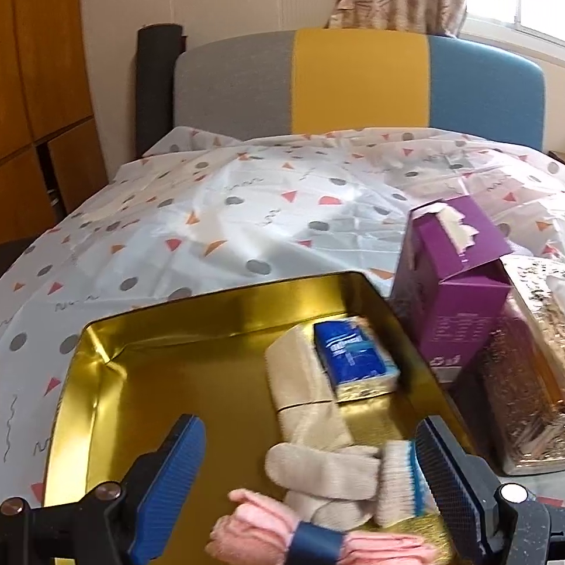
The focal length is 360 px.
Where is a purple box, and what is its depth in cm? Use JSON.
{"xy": [453, 288], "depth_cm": 22.1}
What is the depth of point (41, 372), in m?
0.318
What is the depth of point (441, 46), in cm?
73.6
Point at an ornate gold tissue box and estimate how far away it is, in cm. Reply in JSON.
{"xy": [564, 376], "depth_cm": 18.3}
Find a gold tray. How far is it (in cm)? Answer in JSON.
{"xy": [96, 382], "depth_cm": 29.5}
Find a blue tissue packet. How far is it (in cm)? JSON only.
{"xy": [356, 361], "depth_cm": 27.9}
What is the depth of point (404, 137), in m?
0.828
